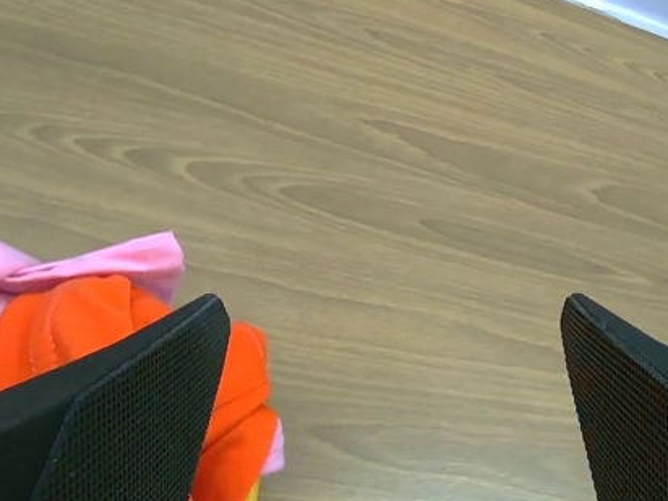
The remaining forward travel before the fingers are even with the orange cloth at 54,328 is 3.8 cm.
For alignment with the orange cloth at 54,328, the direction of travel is left.
